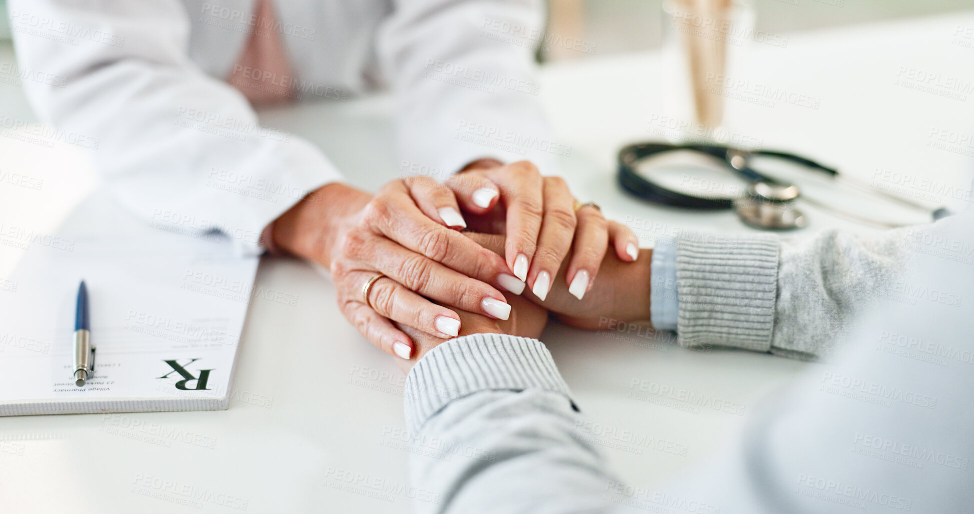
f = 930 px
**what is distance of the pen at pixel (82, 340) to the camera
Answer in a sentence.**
Measured from the camera, the pen at pixel (82, 340) is 59.6 centimeters away.

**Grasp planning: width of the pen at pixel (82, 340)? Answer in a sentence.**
The physical width of the pen at pixel (82, 340) comes out to 1.0 centimeters.

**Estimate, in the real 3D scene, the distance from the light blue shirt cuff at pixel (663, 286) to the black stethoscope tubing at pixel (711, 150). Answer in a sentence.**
Between the light blue shirt cuff at pixel (663, 286) and the black stethoscope tubing at pixel (711, 150), the distance is 26.9 centimeters.

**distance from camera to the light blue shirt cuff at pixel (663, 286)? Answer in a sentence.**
The photo places the light blue shirt cuff at pixel (663, 286) at a depth of 64.4 centimeters.

